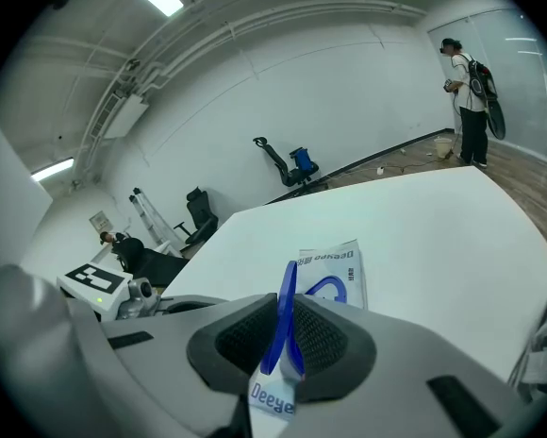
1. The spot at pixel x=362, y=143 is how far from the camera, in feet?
6.7
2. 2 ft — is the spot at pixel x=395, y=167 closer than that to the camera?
no
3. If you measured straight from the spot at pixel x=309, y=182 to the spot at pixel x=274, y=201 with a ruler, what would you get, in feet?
2.3
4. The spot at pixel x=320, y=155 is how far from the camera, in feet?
7.2
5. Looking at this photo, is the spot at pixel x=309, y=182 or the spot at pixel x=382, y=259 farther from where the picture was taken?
spot at pixel x=309, y=182
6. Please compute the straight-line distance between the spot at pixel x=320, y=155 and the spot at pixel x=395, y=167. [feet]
3.9
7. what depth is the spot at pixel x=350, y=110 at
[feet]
6.0
